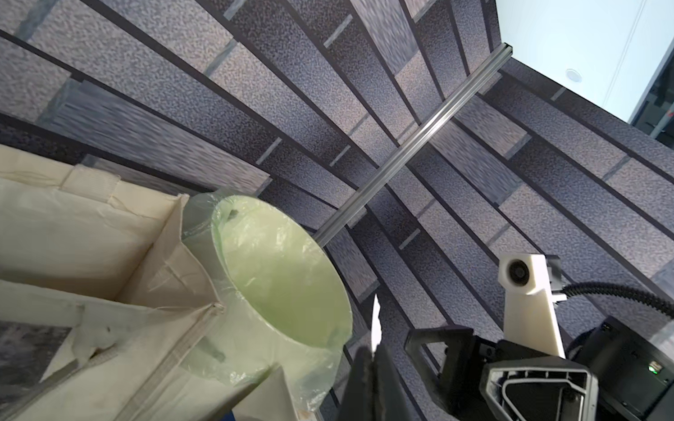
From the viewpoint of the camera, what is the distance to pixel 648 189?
0.554 m

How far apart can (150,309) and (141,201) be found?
0.403 feet

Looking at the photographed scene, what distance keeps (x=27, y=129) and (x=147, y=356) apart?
32.3cm

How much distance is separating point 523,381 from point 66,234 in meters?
0.417

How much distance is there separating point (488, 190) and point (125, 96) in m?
0.735

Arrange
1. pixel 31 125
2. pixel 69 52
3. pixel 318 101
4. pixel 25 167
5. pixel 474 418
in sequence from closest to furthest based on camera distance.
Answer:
pixel 474 418 < pixel 25 167 < pixel 69 52 < pixel 31 125 < pixel 318 101

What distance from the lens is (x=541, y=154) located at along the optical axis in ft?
2.217

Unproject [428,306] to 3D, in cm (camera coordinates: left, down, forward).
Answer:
(-22.6, 21.7, 74.1)

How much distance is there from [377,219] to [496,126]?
0.399 meters

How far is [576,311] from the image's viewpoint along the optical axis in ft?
1.911

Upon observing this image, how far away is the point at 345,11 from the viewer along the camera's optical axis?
51.5 cm

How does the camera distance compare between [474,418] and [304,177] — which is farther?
[304,177]

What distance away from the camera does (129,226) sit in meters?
0.359

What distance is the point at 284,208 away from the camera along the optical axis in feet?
2.627

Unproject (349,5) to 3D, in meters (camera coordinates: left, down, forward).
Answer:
(-0.024, -0.340, 0.513)

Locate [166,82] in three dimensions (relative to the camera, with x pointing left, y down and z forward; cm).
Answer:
(24.7, -17.7, 45.9)

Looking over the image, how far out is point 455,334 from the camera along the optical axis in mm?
252

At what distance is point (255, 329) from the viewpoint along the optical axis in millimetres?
344

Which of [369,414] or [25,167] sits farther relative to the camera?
[25,167]

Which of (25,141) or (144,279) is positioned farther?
(25,141)

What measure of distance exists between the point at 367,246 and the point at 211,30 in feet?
1.990

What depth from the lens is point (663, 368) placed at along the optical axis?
8.67 inches

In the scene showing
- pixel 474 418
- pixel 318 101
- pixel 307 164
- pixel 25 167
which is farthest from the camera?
pixel 307 164
